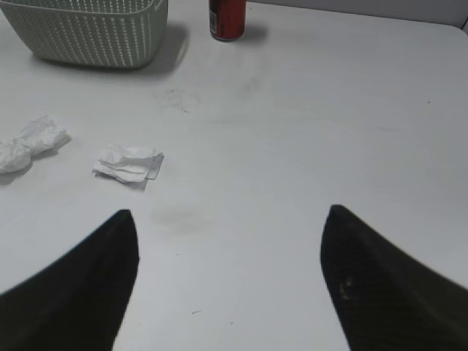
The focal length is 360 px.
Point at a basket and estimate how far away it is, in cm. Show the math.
Pixel: (101, 33)
Edge pixels: (17, 34), (163, 34)
Span in the image = 163 - 17 = 146 px
Physical span ≈ 15.5 cm
Distance from the camera = focal length · physical span / span in the image = 360 · 15.5 / 146 = 38.2 cm
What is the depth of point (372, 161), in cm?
34.0
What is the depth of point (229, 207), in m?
0.309
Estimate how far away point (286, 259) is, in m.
0.283
